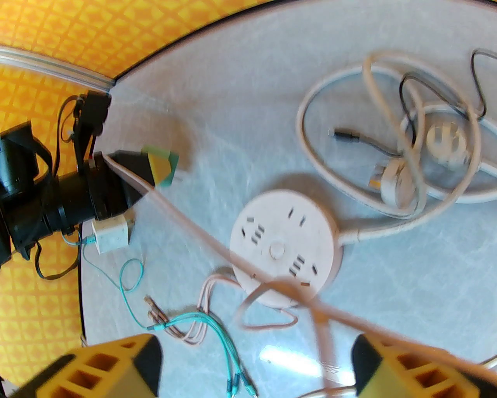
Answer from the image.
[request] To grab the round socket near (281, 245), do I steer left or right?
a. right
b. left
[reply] a
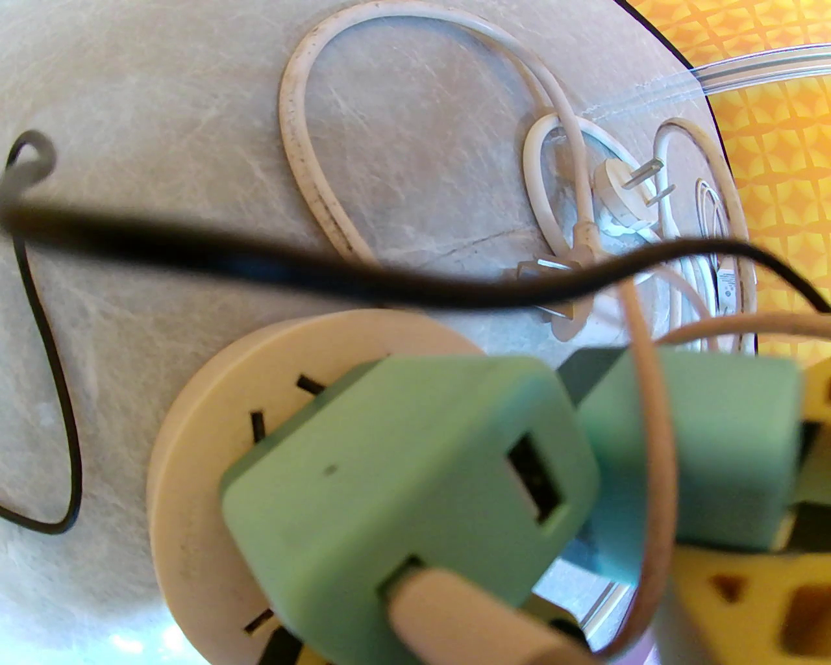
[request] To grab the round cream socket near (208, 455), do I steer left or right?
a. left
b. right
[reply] a
